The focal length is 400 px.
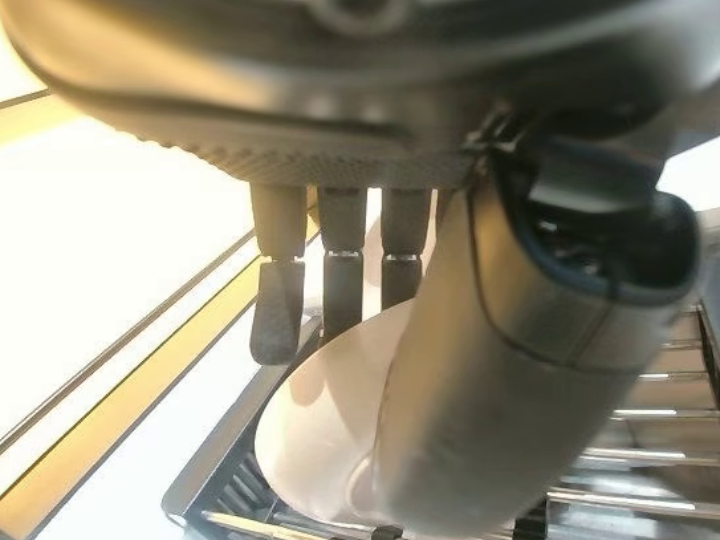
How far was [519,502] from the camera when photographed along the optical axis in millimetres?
71

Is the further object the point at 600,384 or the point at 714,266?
the point at 714,266

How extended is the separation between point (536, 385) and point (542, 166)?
0.091 ft

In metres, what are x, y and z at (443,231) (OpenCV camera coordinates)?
(0.012, -0.006, 0.059)

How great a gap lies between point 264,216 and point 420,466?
83 mm

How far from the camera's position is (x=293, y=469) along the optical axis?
111 millimetres

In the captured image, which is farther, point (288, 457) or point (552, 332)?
point (288, 457)

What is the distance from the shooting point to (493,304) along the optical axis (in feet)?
0.16

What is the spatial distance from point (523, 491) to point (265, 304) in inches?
3.73

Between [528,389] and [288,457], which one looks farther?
[288,457]

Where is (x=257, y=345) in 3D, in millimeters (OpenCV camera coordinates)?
(-34, 26, 137)

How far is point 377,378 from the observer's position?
95 mm

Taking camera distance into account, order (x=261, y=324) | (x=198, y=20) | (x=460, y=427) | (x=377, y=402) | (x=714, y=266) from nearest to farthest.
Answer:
1. (x=198, y=20)
2. (x=460, y=427)
3. (x=377, y=402)
4. (x=261, y=324)
5. (x=714, y=266)

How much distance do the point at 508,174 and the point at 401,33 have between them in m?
0.02

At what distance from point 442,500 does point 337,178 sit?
0.07 m

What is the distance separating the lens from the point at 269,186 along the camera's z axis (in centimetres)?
11.4

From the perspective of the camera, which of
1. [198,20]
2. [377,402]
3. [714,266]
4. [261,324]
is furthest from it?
[714,266]

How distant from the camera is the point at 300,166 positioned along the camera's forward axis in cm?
7.1

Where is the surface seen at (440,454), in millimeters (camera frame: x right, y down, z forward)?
(14, 32, 67)

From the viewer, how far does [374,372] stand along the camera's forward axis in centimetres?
9.6

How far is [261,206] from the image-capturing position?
120mm

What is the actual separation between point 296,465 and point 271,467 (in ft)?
0.06

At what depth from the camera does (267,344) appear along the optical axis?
0.443ft
